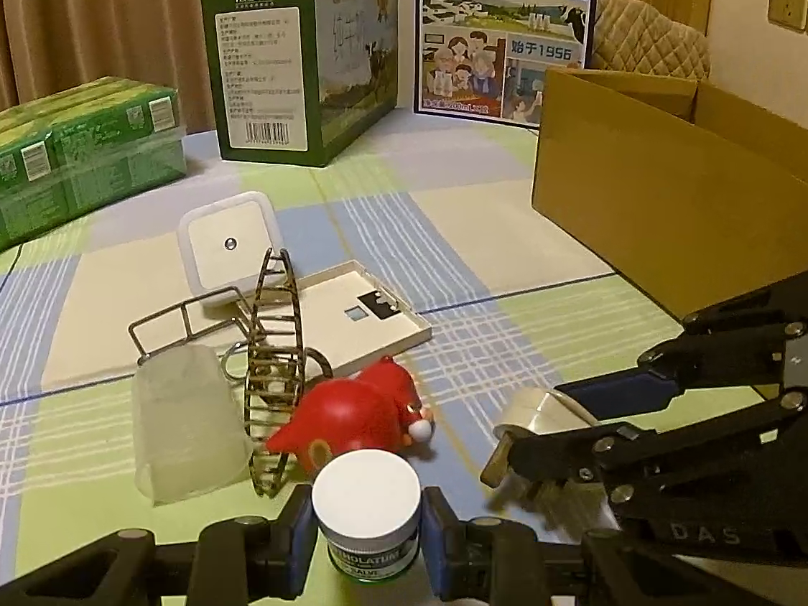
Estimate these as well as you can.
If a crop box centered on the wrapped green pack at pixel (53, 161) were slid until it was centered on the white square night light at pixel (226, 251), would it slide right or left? Right
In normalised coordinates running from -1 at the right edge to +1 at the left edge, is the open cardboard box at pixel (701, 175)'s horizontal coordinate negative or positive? Negative
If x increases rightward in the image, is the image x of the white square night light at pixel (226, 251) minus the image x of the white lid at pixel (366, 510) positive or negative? Negative
